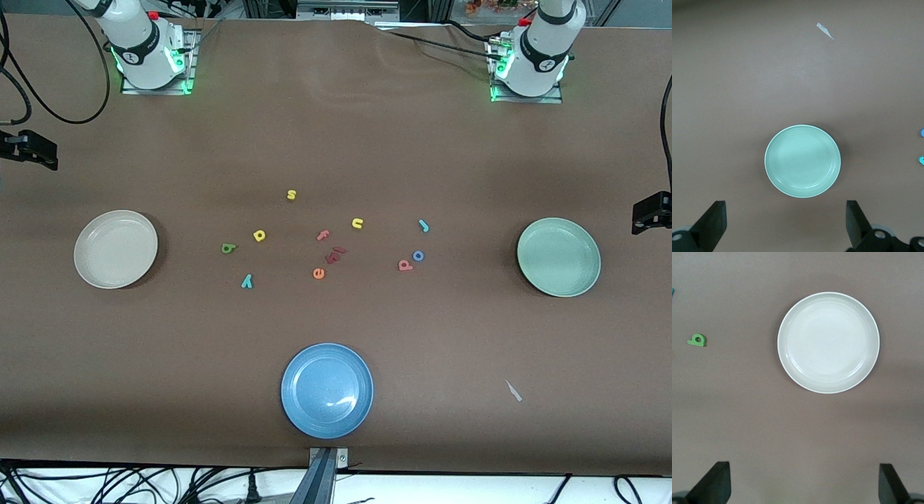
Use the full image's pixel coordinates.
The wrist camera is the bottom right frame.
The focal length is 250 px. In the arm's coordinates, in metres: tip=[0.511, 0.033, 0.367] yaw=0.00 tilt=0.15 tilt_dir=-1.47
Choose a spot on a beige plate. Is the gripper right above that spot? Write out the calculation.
Beige plate: pixel (828, 342)
Spot straight below the gripper: (813, 359)
Gap right in the image: about 0.031 m
Gap up in the image: about 0.033 m
Image right, in the arm's axes = (cos(yaw), sin(yaw)) = (cos(0.00), sin(0.00)) = (1.000, 0.000)
Image up, in the arm's axes = (-sin(yaw), cos(yaw)) = (0.000, 1.000)
Move = gap right * image right + gap up * image up = 0.031 * (1.000, 0.000) + 0.033 * (0.000, 1.000) = (0.031, 0.033) m
Goal = tip + move = (0.511, 0.033) + (0.031, 0.033) = (0.542, 0.066) m
Distance to move = sqrt(0.031^2 + 0.033^2) = 0.045 m
Lined up (within 0.02 m)? 0.045 >= 0.02, so no
